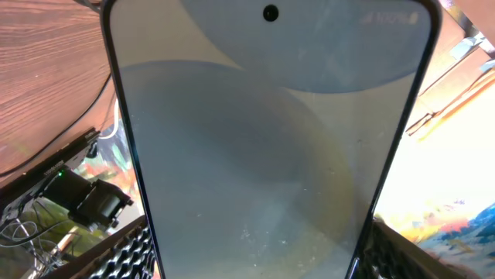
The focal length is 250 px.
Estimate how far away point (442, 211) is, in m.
1.109
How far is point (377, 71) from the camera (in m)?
0.063
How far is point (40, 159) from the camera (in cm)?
44.3
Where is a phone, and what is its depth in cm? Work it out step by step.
Pixel: (263, 139)
Opposite edges: (129, 139), (399, 139)
Apparent span = 399 - 129 = 270 px
Real span ~ 7.7 cm
Depth = focal length * real span / apparent span = 250 * 7.7 / 270 = 7.1 cm
